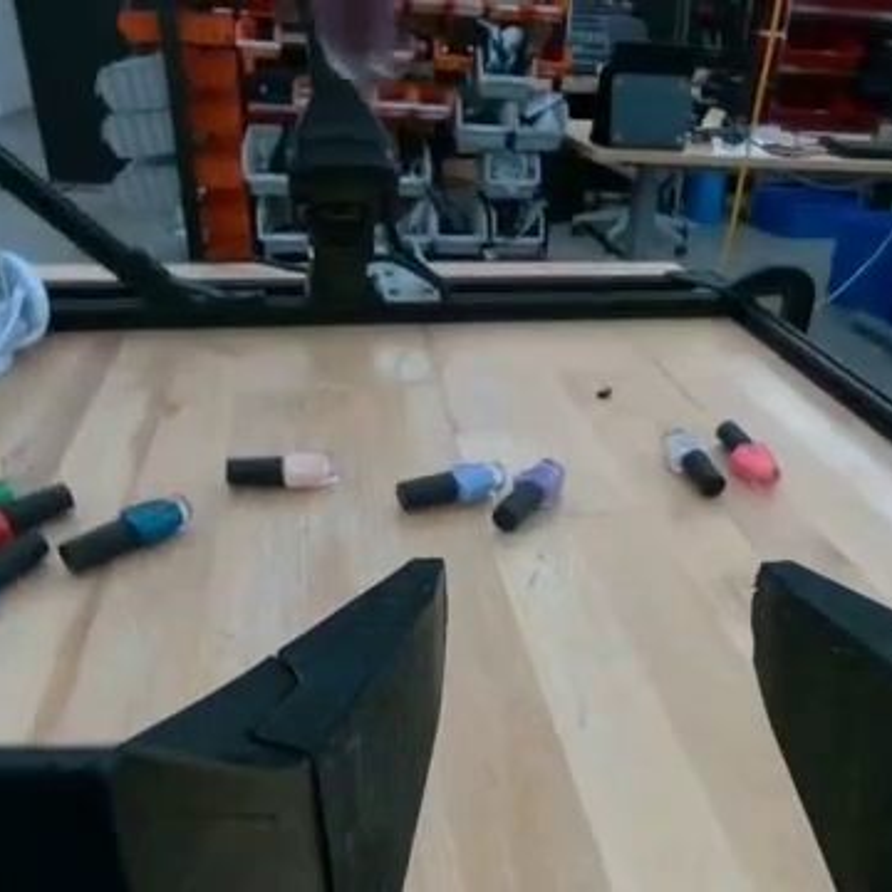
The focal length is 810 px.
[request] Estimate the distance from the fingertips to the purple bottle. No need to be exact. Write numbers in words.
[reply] Thirty-four centimetres
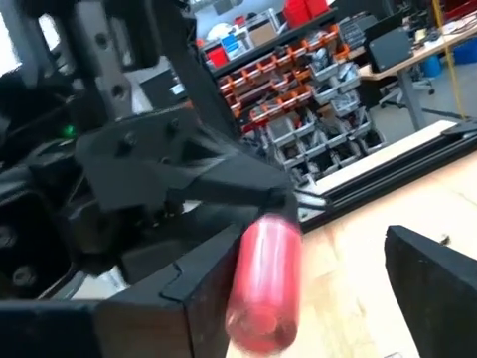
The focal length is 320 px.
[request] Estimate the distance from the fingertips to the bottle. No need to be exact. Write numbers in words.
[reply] Four centimetres
